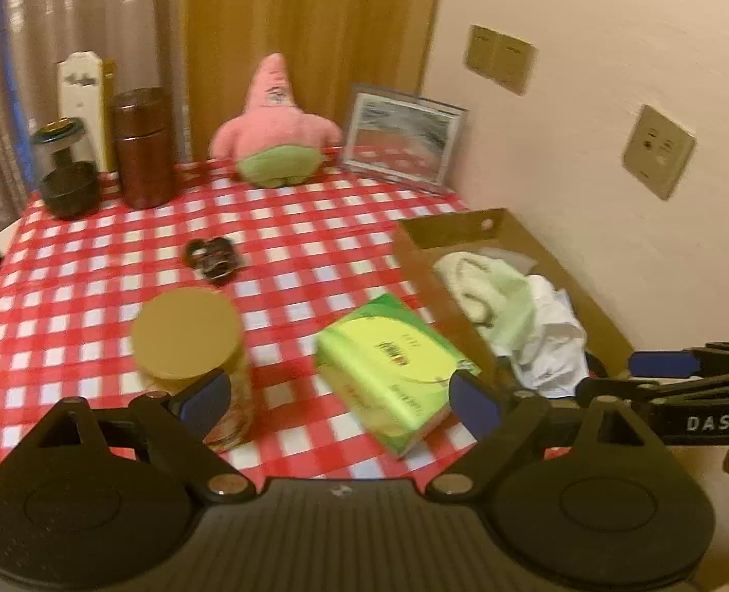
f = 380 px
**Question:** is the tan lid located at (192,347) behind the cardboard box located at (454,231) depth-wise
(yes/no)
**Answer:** no

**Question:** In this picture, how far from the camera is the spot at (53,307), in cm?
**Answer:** ~39.5 centimetres

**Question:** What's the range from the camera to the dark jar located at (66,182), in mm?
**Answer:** ~477 millimetres

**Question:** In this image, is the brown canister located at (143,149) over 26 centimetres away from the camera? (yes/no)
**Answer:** yes

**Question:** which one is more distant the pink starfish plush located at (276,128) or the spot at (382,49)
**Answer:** the spot at (382,49)

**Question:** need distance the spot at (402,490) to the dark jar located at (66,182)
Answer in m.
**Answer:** ~0.689 metres

